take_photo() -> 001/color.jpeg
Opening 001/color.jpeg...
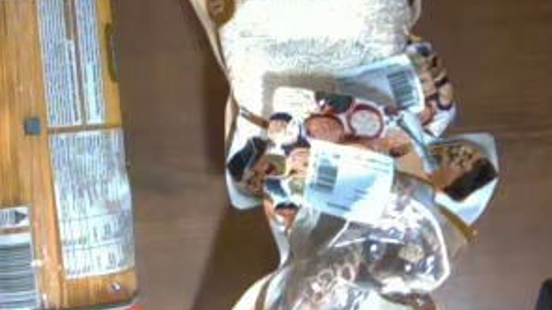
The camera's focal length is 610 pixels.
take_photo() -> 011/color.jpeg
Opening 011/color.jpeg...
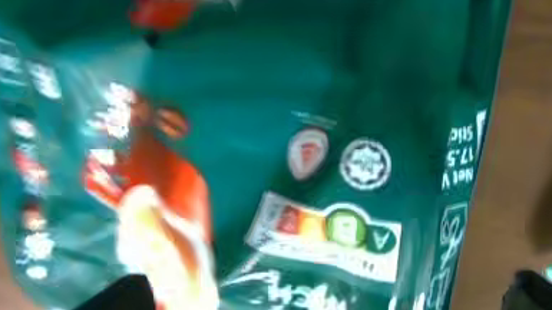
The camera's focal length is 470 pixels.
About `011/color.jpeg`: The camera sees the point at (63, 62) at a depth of 17 centimeters.
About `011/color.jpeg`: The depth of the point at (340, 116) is 12 centimeters.
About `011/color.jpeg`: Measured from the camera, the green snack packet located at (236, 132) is 14 centimeters away.
